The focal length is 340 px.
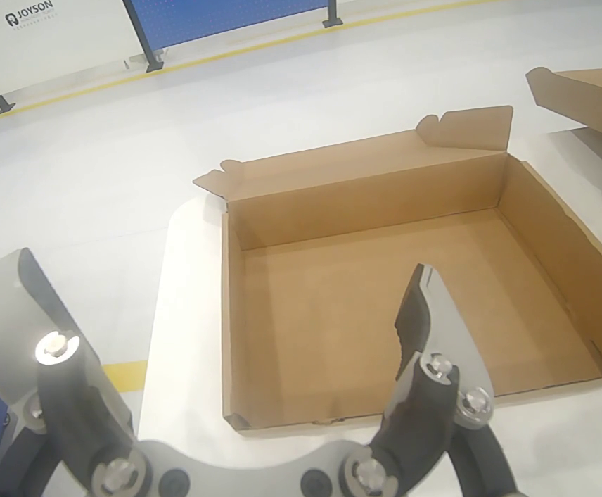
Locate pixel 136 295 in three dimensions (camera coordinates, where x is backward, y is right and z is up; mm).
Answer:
(-1317, -683, -195)

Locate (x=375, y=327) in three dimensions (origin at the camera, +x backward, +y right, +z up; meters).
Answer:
(-0.337, 0.071, -0.077)

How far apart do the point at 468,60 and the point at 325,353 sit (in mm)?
2466

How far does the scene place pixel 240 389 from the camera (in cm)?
26.7

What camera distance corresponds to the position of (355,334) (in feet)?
1.10

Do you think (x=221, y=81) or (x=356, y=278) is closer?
(x=356, y=278)

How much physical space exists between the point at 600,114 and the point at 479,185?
176mm

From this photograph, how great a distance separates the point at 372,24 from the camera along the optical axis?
109.03 inches

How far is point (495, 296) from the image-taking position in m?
0.35

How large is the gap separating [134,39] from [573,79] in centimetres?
330.1

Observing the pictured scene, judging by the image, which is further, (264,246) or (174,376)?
(264,246)

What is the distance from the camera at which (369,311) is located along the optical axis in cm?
34.8

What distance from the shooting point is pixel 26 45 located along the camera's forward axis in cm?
253.6

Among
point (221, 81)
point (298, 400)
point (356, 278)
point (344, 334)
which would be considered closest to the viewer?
point (298, 400)

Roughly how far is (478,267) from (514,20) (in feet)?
9.80

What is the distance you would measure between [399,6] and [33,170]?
124.85 inches

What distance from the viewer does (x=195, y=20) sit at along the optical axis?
2.69m

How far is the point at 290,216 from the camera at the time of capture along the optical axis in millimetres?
392

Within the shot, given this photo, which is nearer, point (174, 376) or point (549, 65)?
point (174, 376)

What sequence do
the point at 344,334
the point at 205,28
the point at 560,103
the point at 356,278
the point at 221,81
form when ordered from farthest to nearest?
the point at 205,28 > the point at 221,81 > the point at 560,103 > the point at 356,278 > the point at 344,334

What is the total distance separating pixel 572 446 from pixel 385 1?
3.47m

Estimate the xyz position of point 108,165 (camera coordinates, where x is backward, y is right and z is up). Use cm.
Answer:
(-195.4, -119.7, 52.6)

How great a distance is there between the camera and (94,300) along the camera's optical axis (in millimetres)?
1315
